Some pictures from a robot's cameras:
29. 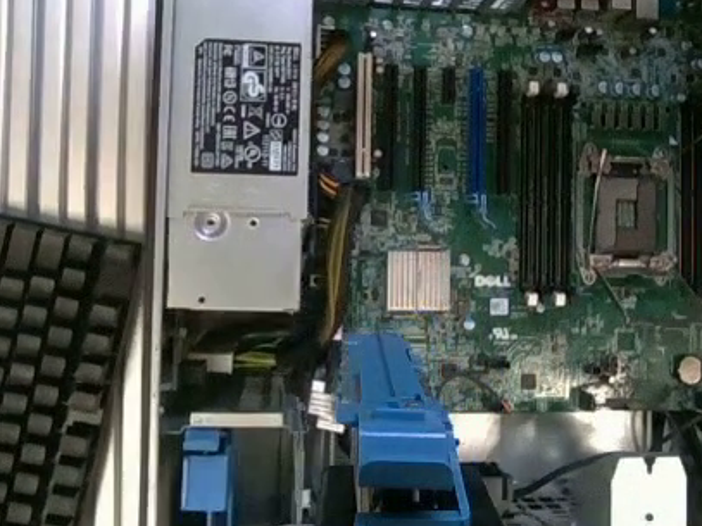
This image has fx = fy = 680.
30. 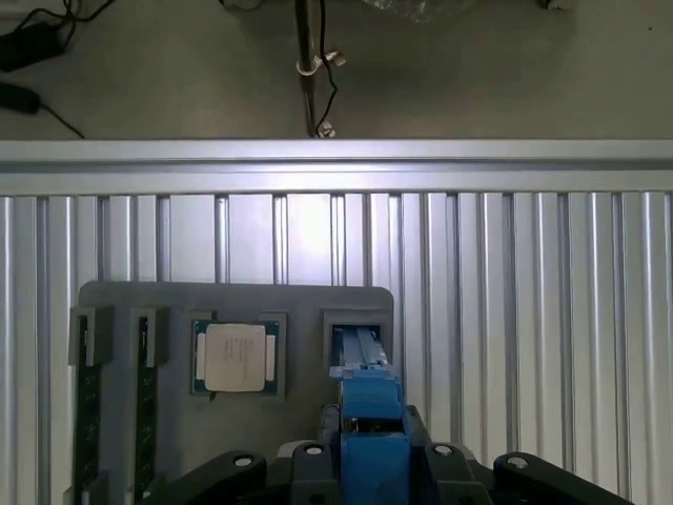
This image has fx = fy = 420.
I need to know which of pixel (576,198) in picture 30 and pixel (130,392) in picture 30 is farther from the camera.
pixel (576,198) in picture 30
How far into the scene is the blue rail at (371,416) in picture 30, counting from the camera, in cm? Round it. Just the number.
12
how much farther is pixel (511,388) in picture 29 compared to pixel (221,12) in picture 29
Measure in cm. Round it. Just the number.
17
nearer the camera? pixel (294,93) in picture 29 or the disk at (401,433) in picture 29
disk at (401,433) in picture 29
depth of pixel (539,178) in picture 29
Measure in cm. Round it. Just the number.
49
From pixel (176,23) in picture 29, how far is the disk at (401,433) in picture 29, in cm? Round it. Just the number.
25
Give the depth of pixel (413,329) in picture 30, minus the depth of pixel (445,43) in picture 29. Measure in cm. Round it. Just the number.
-20
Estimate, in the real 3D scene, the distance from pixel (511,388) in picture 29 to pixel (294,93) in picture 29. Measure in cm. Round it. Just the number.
28
